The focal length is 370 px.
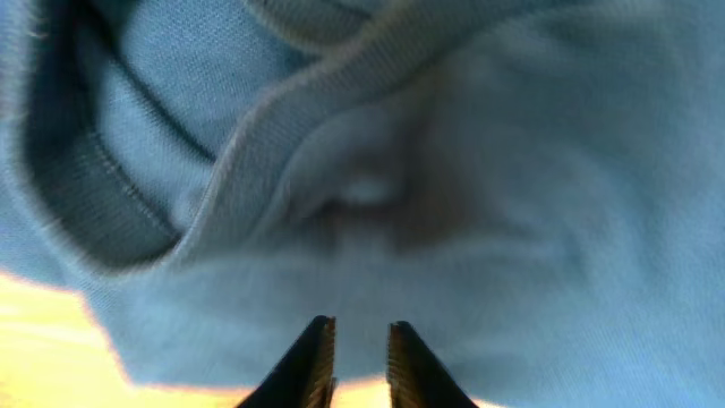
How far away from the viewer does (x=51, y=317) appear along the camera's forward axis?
0.213m

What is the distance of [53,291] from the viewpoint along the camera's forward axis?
0.203 meters

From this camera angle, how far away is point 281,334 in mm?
130

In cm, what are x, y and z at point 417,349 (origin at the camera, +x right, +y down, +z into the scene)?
(1.1, 2.9, 7.5)

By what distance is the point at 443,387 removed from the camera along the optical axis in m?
0.061

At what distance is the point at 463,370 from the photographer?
0.129 metres

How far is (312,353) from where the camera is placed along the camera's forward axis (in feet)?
0.242

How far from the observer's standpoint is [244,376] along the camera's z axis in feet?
0.475

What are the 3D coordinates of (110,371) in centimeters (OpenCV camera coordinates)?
(-15.2, 9.9, 21.8)

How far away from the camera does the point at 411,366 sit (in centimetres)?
7.1

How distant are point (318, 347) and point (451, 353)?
2.59 inches
